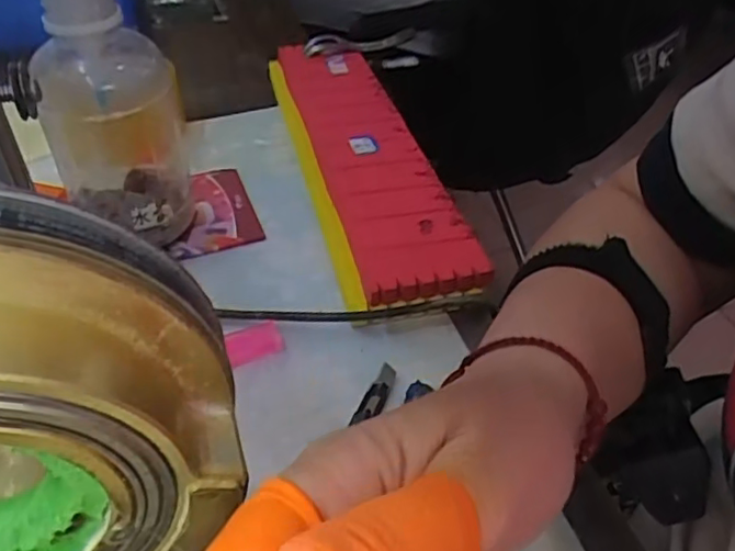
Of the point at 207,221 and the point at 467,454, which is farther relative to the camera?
the point at 207,221

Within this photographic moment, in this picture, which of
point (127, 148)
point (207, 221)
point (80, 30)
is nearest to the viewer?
point (80, 30)

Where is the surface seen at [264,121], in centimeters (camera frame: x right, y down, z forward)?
(-8.5, -12.8, 55.4)

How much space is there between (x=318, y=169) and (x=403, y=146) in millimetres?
63

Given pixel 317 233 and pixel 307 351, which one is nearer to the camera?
pixel 307 351

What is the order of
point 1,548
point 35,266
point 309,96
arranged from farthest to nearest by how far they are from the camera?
1. point 309,96
2. point 1,548
3. point 35,266

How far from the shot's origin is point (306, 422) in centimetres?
33.8

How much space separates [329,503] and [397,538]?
2.0 centimetres

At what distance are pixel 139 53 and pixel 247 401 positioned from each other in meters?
0.211

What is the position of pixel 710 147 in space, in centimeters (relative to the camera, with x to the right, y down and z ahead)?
(13.9, -5.2, 27.1)

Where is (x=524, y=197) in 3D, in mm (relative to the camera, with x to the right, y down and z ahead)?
(268, -134, 1135)

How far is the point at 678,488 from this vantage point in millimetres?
260

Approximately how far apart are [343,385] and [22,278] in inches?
9.47

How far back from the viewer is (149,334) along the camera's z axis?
0.487 ft

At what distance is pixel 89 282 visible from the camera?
0.441 ft

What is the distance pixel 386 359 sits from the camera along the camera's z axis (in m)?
0.366

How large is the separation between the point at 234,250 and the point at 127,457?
302 millimetres

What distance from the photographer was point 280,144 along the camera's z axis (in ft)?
1.736

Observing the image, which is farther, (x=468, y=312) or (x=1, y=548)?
(x=468, y=312)

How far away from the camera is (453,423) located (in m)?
0.149

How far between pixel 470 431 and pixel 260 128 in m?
0.442

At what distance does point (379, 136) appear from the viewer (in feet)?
1.595

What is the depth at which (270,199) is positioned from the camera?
47.5cm
